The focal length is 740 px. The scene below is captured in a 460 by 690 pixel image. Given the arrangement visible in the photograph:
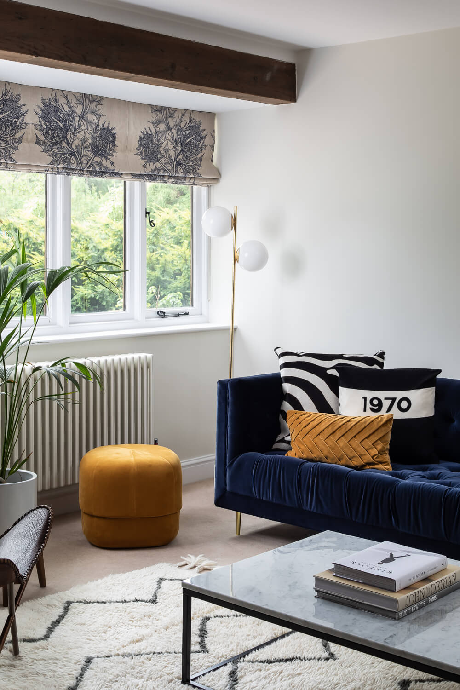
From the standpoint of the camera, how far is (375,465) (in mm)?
3260

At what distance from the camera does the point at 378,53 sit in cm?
395

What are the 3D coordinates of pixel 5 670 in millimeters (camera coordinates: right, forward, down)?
(-716, 2367, 1038)

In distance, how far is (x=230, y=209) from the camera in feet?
15.9

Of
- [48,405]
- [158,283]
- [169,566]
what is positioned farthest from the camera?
[158,283]

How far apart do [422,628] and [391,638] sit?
4.1 inches

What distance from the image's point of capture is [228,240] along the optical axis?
16.0ft

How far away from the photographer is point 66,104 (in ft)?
13.4

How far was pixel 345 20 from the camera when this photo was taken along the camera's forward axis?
3.59 metres

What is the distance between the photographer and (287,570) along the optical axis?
2.24 m

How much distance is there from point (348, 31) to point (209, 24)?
714 mm

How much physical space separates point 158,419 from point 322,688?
2489 millimetres

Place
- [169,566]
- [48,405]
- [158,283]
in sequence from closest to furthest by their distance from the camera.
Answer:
[169,566], [48,405], [158,283]

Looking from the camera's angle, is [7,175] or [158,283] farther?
[158,283]

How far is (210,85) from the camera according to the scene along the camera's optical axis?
387 centimetres

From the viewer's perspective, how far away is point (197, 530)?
379 cm

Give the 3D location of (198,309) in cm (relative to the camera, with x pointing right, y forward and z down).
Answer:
(-21, 504, -24)

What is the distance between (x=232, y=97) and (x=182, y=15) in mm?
601

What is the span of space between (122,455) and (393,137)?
7.13 feet

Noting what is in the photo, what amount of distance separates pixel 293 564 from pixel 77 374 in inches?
72.0

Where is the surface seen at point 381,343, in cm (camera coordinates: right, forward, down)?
(83, 408, -1)

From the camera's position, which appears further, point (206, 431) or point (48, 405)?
point (206, 431)
